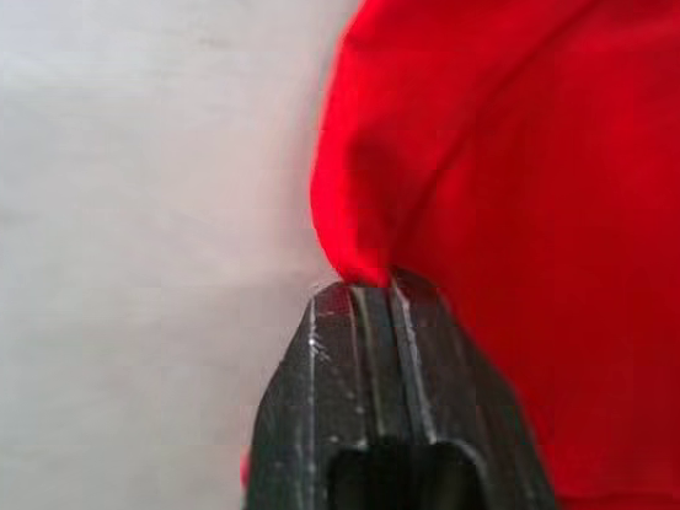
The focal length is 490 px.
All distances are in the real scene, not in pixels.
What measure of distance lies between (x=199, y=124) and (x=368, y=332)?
60 millimetres

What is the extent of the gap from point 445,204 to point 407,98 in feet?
0.073

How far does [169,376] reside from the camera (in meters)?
0.091

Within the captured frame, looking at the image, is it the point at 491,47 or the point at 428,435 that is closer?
the point at 428,435

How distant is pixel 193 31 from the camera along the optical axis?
10.2 centimetres

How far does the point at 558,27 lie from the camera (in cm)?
10.9

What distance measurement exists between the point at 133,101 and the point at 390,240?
0.197 ft

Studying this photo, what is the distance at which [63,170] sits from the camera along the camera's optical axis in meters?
0.094

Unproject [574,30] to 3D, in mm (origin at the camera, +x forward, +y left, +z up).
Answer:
(110, -52, 50)

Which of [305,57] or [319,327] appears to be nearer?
[319,327]

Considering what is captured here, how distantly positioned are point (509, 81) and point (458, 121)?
0.016 metres

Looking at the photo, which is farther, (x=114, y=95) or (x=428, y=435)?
(x=114, y=95)

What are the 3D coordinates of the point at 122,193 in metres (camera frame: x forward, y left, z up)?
(0.096, 0.044, 0.012)

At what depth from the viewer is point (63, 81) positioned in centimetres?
9.6

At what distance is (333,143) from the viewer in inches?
3.76

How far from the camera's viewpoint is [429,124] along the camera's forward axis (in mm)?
99

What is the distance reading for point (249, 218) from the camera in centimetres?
9.9

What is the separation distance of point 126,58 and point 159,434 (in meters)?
0.076

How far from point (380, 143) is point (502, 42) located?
0.118ft

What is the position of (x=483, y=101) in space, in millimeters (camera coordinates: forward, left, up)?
(103, -30, 32)

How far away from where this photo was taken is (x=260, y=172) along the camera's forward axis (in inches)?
3.96
